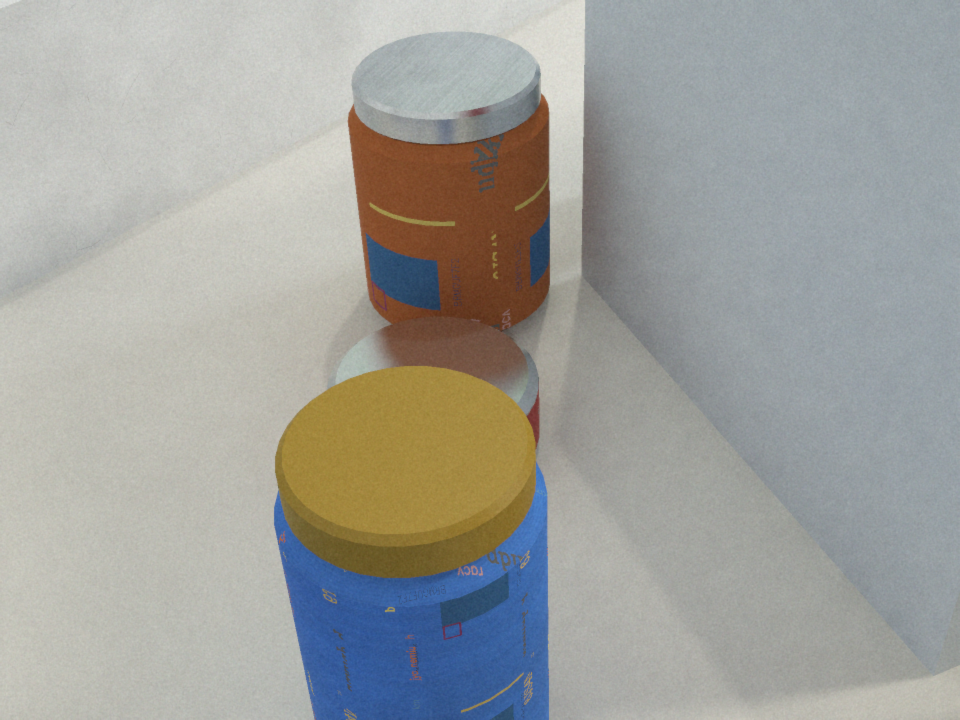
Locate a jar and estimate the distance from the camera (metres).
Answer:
(416,549), 0.290 metres

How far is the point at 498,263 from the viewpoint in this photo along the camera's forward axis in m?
0.540

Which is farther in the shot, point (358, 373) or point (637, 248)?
point (637, 248)

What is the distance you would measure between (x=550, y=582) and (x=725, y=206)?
0.152m

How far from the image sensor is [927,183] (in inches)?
13.76

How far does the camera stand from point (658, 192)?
0.504 metres

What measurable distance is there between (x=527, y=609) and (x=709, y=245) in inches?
8.00

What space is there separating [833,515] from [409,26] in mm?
435

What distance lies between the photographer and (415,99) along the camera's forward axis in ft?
1.657

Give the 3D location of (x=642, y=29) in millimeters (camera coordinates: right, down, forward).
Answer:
(62, -127, 478)

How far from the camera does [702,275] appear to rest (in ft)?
1.605

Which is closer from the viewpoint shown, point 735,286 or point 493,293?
point 735,286

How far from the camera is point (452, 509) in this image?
0.294 meters

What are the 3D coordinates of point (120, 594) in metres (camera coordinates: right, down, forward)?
(-0.133, 0.086, 0.459)

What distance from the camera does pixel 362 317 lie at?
0.585 m

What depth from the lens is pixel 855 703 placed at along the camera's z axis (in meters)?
0.410

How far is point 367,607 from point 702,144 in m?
0.239

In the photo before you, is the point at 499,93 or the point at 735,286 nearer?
the point at 735,286
